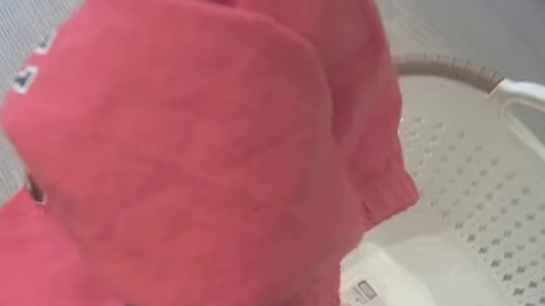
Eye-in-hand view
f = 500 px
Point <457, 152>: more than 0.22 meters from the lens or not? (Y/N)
Y
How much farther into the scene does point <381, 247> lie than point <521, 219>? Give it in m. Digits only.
0.070
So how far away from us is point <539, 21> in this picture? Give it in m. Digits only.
0.483
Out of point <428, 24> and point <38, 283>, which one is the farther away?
point <428, 24>
